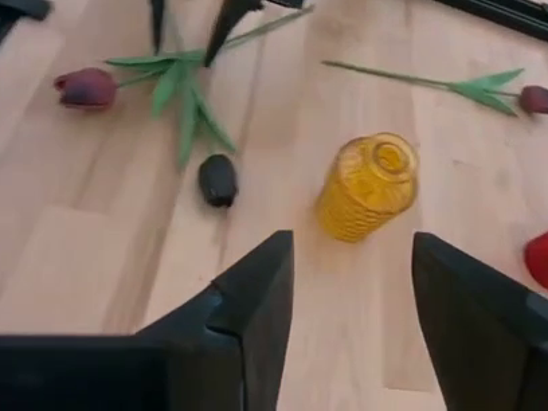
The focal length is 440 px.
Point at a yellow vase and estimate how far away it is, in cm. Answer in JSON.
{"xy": [371, 184], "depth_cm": 33.2}
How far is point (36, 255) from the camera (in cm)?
30.9
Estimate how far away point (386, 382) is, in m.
0.34
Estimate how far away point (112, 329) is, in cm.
30.1
